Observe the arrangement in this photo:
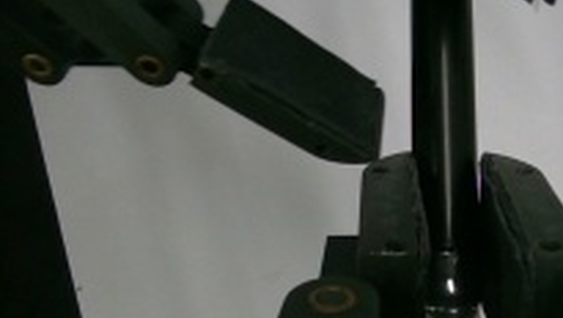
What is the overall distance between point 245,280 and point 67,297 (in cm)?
6.7

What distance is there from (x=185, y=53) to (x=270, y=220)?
109mm

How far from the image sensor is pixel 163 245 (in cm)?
22.7

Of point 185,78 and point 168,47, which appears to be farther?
point 185,78

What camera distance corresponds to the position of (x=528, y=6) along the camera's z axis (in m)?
0.208

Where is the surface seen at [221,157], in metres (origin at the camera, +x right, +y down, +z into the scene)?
(-0.021, 0.000, 0.226)

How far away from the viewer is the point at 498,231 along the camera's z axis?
7.7cm

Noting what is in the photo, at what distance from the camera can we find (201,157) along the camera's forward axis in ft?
0.746

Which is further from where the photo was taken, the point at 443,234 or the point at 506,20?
the point at 506,20

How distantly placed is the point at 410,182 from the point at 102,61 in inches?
2.81

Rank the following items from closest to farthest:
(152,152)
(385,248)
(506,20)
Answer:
1. (385,248)
2. (506,20)
3. (152,152)

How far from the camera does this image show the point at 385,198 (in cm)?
8.2

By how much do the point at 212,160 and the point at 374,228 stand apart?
0.155 metres

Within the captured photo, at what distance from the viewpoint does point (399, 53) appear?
21.7 cm

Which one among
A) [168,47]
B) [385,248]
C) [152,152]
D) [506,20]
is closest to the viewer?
[385,248]

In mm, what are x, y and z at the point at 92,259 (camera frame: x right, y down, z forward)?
(-67, 36, 232)

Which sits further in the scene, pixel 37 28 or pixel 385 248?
pixel 37 28

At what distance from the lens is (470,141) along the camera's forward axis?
8.6 centimetres

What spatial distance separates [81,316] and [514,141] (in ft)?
0.557

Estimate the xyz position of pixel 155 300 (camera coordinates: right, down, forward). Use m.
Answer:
(-0.044, 0.051, 0.226)

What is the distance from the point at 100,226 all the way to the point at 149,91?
0.052 m

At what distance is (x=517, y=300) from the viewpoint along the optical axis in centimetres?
6.8

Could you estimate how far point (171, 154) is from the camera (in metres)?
0.230
